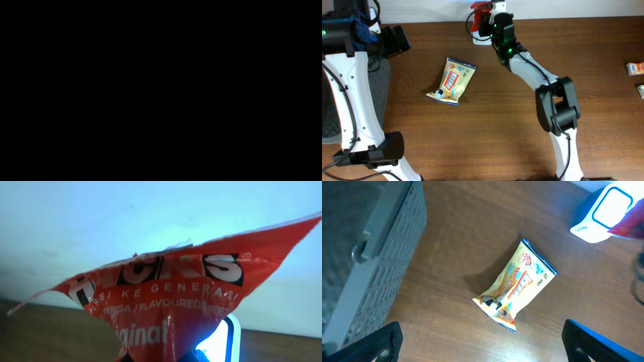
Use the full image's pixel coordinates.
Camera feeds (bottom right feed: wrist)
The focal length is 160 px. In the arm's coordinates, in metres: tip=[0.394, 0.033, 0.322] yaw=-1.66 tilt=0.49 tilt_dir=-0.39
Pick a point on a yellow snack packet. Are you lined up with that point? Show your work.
Yellow snack packet: pixel (515, 283)
Going straight down, the gripper lands at: (463, 286)
Offset right in the picture ≈ 0.130 m
Offset up in the picture ≈ 0.009 m
Picture right, in the arm's axes = (cos(yaw), sin(yaw)) = (cos(-1.66), sin(-1.66)) = (-0.089, -0.996)
Picture up, in the arm's axes = (-sin(yaw), cos(yaw)) = (0.996, -0.089)
Move = offset right × picture right + offset up × picture up = 0.130 × (-0.089, -0.996) + 0.009 × (0.996, -0.089) = (-0.003, -0.130) m
Target = tip + move = (0.394, 0.033) + (-0.003, -0.130) = (0.391, -0.097) m
Length of the move = √((-0.003)² + (-0.130)²) = 0.130 m
Lined up (within 0.02 m)? 0.130 ≥ 0.02, so no
